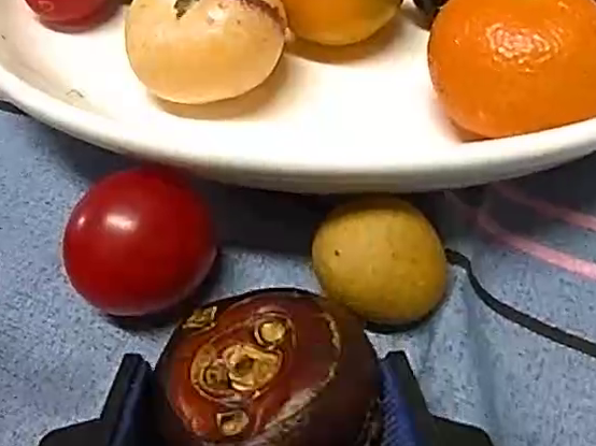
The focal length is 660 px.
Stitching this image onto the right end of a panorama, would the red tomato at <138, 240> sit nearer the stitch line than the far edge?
yes
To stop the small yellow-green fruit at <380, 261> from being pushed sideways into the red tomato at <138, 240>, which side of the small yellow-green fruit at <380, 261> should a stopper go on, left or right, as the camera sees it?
left
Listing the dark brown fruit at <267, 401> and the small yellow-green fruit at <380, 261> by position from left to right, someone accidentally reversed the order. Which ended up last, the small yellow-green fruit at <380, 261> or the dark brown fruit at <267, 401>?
the dark brown fruit
